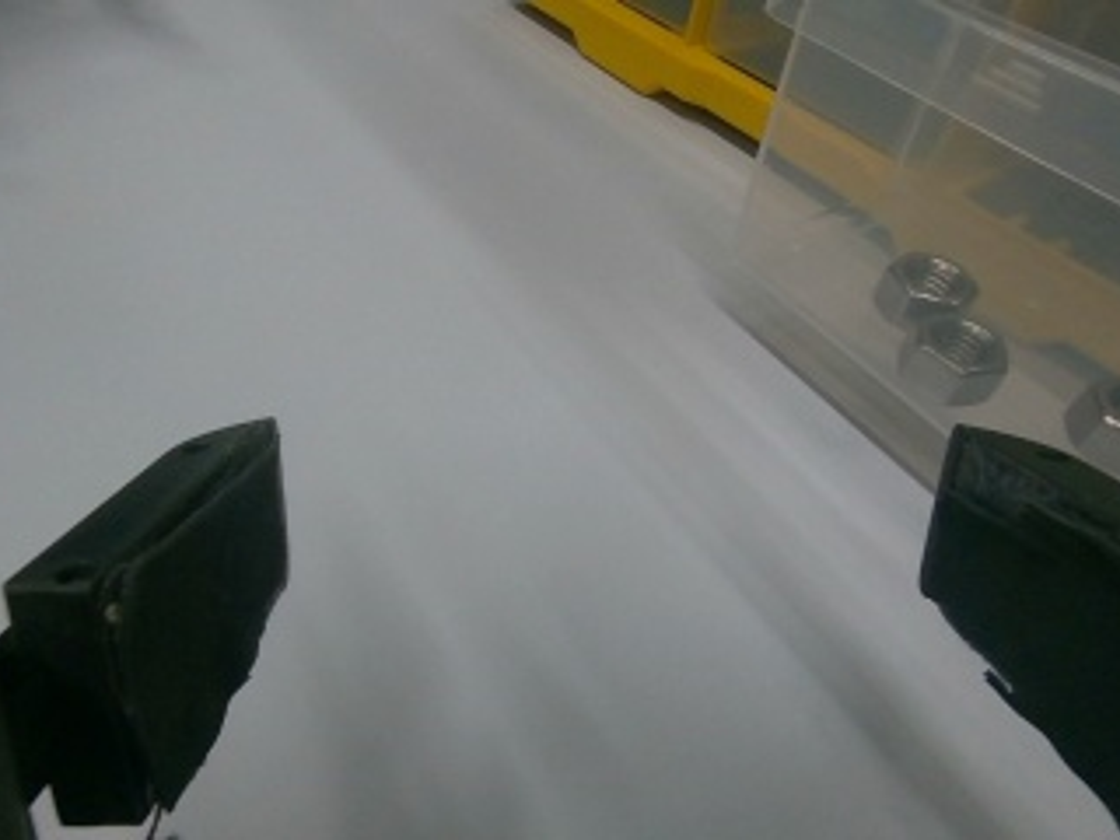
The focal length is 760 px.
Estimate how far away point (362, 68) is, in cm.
33.0
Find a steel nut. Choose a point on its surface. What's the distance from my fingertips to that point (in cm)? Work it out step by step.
Where the fingertips would meet: pixel (586, 477), depth ≈ 11.2 cm
Steel nut: pixel (953, 355), depth ≈ 16.7 cm
Ahead = object depth - fingertip depth = 16.7 - 11.2 = 5.5 cm
Right of the fingertips ≈ 8.6 cm
Down from the fingertips ≈ -2.3 cm
Distance = √(ahead² + right² + down²) = √(5.5² + 8.6² + (-2.3)²) = 10.5 cm
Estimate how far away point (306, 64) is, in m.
0.326
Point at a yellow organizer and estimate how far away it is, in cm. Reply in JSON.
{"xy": [656, 57], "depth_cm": 32.3}
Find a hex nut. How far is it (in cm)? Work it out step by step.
Location: (929, 288)
Opposite edges: (876, 288), (978, 288)
Size in pixels = 978 - 876 = 102 px
Real size ≈ 2.2 cm
Distance from the camera = focal length · real size / size in pixels = 760 · 2.2 / 102 = 16.4 cm
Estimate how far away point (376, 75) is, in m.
0.326
